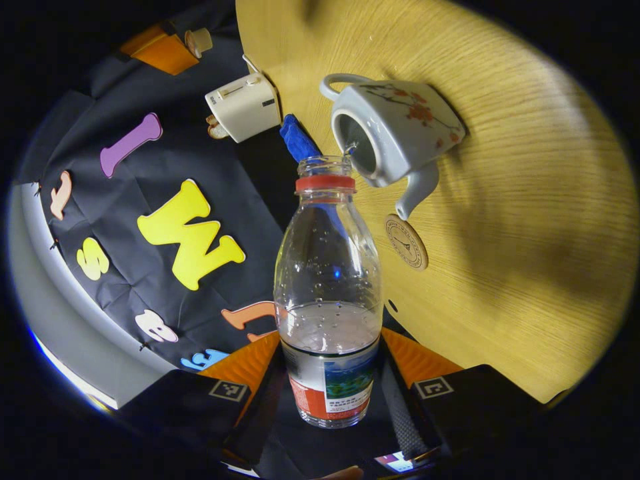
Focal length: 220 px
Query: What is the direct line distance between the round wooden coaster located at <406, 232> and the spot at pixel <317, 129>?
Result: 301 mm.
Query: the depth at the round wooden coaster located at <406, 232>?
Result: 338 mm.
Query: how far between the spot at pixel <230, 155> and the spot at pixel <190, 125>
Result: 202 mm.
